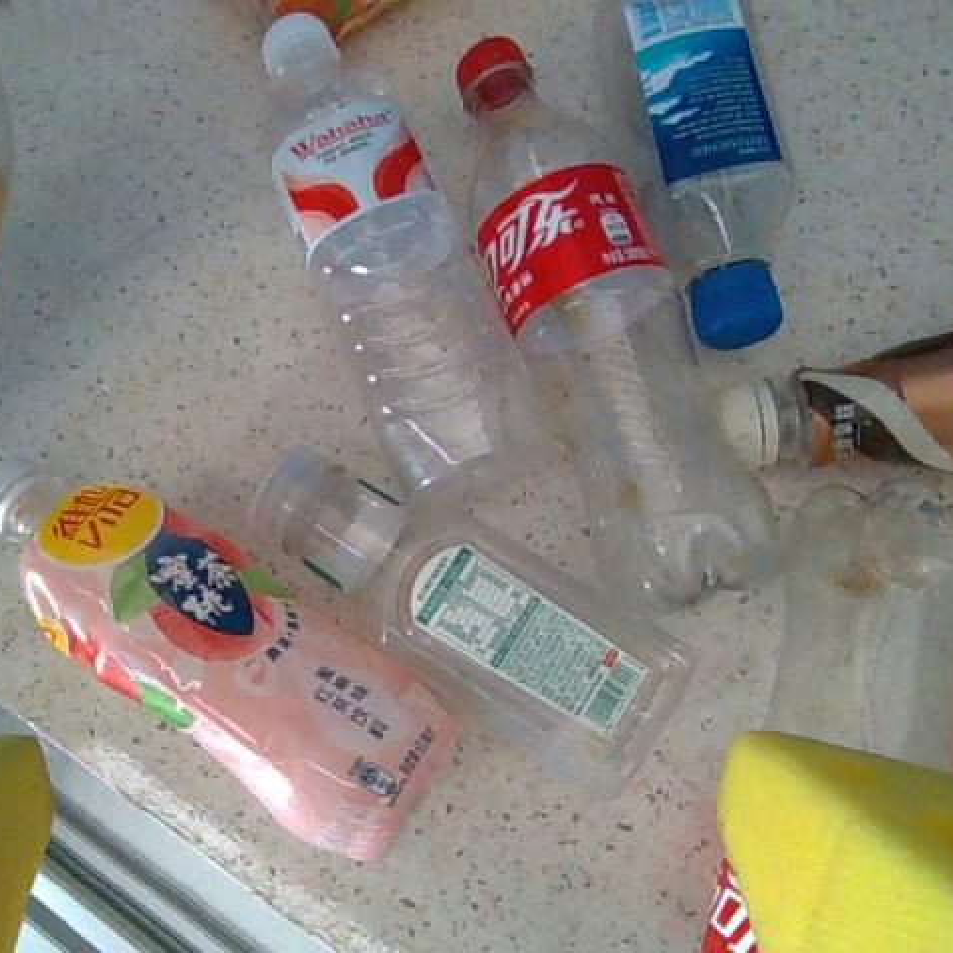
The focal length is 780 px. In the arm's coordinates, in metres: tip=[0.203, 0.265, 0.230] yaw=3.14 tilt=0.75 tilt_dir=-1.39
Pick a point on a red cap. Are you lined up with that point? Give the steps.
Red cap: at (489, 54)
Where the gripper would land if lowered straight down: (473, 724)
Offset right in the image ≈ 0.021 m
Offset up in the image ≈ 0.265 m
Image right, in the arm's axes = (cos(yaw), sin(yaw)) = (cos(3.14), sin(3.14)) = (-1.000, 0.002)
Image up, in the arm's axes = (-sin(yaw), cos(yaw)) = (-0.002, -1.000)
Move = offset right × image right + offset up × image up = 0.021 × (-1.000, 0.002) + 0.265 × (-0.002, -1.000) = (-0.022, -0.265) m
New position = tip + move = (0.203, 0.265) + (-0.022, -0.265) = (0.181, 0.000) m
Distance to move = √((-0.022)² + (-0.265)²) = 0.266 m
Lined up (within 0.02 m)? 0.266 ≥ 0.02, so no
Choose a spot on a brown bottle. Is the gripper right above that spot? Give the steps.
Brown bottle: at (920, 402)
Where the gripper would land if lowered straight down: (473, 724)
Offset right in the image ≈ 0.158 m
Offset up in the image ≈ 0.105 m
Image right, in the arm's axes = (cos(yaw), sin(yaw)) = (cos(3.14), sin(3.14)) = (-1.000, 0.002)
Image up, in the arm's axes = (-sin(yaw), cos(yaw)) = (-0.002, -1.000)
Move = offset right × image right + offset up × image up = 0.158 × (-1.000, 0.002) + 0.105 × (-0.002, -1.000) = (-0.158, -0.105) m
New position = tip + move = (0.203, 0.265) + (-0.158, -0.105) = (0.045, 0.160) m
Distance to move = √((-0.158)² + (-0.105)²) = 0.190 m
Lined up (within 0.02 m)? 0.190 ≥ 0.02, so no
